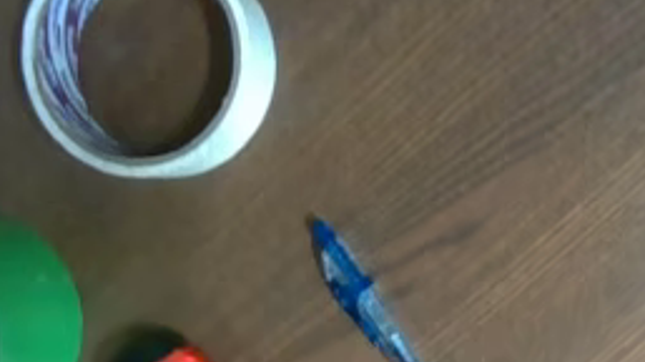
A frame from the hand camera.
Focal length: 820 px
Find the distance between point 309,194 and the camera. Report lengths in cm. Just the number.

33.3

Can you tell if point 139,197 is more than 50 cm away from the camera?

No.

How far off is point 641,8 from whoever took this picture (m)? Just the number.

0.294

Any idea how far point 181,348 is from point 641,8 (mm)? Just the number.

227

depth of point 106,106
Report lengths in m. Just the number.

0.358

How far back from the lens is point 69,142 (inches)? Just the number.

13.2

